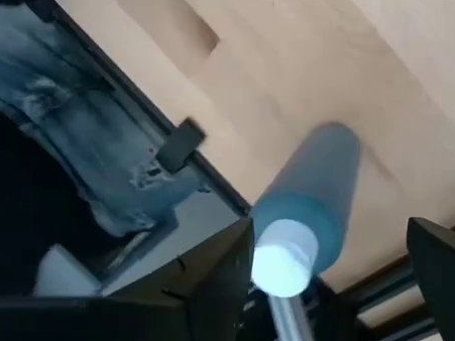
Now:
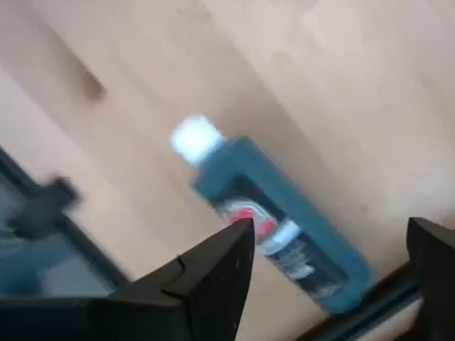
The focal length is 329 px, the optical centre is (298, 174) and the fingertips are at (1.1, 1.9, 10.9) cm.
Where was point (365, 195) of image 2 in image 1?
out of view
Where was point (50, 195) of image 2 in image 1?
[182, 138]
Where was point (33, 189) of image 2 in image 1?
[171, 130]
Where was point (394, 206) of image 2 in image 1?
out of view
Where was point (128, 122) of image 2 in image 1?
[240, 68]
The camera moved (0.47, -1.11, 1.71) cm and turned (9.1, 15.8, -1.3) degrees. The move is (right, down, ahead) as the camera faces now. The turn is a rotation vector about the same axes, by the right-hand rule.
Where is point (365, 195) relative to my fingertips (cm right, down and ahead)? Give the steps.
Same point in image 1: out of view, so can't triangulate
Depth ~ 25.3 cm
Right of the camera = (x - centre x) * depth / focal length = (365 - 298) * 25.3 / 329 = 5.2 cm
Down from the camera = (y - centre y) * depth / focal length = (195 - 174) * 25.3 / 329 = 1.6 cm
From the fingertips = (right, down, depth) - fingertips = (5.2, 1.6, 25.3) - (1.1, 1.9, 10.9) = (4.1, -0.3, 14.4) cm
Is that point where the fingertips would close? no
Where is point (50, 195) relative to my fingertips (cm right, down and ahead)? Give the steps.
Same point in image 1: (182, 138)
Lens distortion: small, but the parallax is too slight for a reliable depth
Depth ~ 23.9 cm
Right of the camera ~ -18.2 cm
Down from the camera ~ 1.5 cm
From the fingertips = (right, down, depth) - fingertips = (-18.2, 1.5, 23.9) - (1.1, 1.9, 10.9) = (-19.3, -0.4, 13.0) cm
Is that point where the fingertips would close? no
